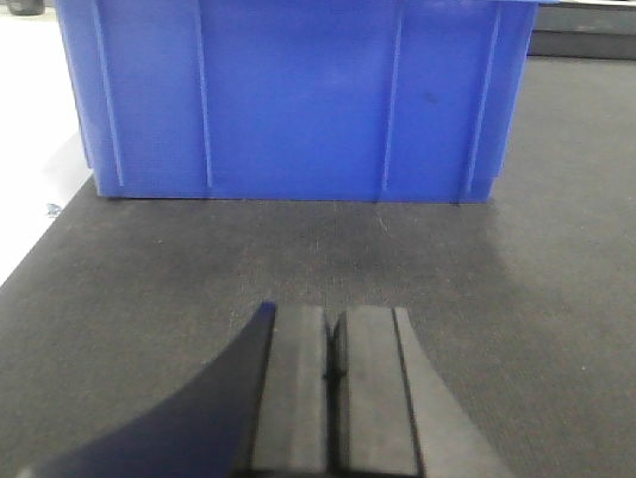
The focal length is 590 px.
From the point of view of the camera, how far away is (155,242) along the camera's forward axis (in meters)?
0.401

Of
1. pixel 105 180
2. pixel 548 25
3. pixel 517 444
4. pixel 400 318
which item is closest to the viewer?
pixel 400 318

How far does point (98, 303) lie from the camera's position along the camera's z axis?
13.32 inches

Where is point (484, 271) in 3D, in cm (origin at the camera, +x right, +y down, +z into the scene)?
(10.9, 2.1, 38.7)

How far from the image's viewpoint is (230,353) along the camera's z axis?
0.099 m

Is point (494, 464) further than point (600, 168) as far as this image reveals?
No

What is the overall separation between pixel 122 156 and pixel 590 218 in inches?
14.28

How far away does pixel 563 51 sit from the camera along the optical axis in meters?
1.018

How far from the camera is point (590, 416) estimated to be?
277mm

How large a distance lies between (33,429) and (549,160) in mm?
497

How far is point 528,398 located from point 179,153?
288mm

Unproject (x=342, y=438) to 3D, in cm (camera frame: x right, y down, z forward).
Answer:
(0.3, 2.7, 8.0)

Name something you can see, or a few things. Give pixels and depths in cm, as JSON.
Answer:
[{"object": "belt", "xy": [572, 234], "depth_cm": 44.0}]

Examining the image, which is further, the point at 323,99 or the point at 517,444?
the point at 323,99

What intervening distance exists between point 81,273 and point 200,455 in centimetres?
32.6

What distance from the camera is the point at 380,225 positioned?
1.428 feet

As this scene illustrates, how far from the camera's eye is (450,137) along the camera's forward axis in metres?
0.441

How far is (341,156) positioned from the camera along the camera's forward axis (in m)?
0.444
